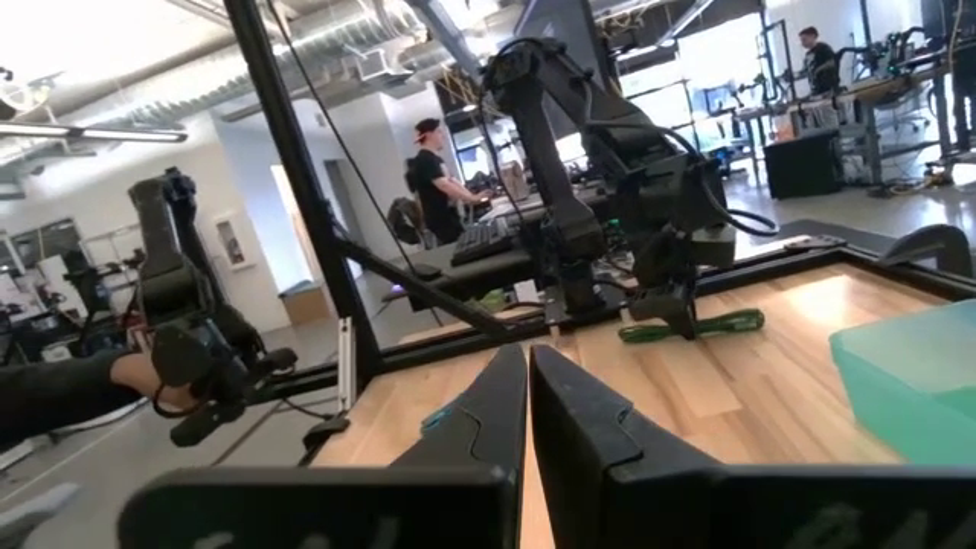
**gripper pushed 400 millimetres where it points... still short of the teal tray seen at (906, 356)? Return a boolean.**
False

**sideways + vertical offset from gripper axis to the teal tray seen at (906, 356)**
310 millimetres right, 130 millimetres down.

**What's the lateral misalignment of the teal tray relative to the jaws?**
310 millimetres right.

